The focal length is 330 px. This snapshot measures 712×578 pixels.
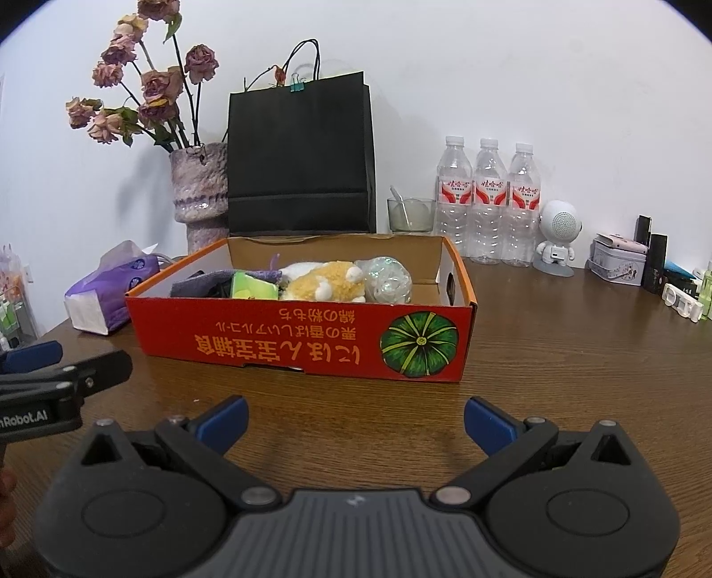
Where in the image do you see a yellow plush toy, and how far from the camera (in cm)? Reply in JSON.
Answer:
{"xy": [330, 286], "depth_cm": 31.8}

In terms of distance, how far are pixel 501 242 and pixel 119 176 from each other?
3.152 feet

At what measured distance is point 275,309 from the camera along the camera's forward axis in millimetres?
249

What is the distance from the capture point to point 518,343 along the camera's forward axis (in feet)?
1.030

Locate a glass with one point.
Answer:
[409,216]

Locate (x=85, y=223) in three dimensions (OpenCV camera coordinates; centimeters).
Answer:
(-87.1, -31.0, 75.7)

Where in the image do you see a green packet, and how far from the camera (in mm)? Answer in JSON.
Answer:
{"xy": [252, 284], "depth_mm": 300}

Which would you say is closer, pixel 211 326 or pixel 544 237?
pixel 211 326

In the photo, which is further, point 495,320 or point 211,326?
point 495,320

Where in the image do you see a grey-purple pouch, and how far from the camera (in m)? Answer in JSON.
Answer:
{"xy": [200, 284], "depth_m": 0.294}

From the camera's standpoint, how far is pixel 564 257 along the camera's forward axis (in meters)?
0.514

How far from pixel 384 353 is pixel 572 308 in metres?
0.308

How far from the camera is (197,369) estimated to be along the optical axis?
0.286m

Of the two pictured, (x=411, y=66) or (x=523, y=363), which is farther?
(x=411, y=66)

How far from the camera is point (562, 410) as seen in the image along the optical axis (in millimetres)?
219

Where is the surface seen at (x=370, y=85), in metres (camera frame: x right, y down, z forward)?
(0.024, -0.434, 0.499)

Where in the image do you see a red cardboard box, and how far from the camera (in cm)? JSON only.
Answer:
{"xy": [302, 341], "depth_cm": 26.0}

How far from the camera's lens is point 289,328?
25.5 cm

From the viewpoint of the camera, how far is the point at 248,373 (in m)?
0.281

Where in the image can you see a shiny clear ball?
(387,280)

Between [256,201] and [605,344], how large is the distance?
0.560 meters

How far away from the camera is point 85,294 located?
32.3cm

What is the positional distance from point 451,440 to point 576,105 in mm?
641
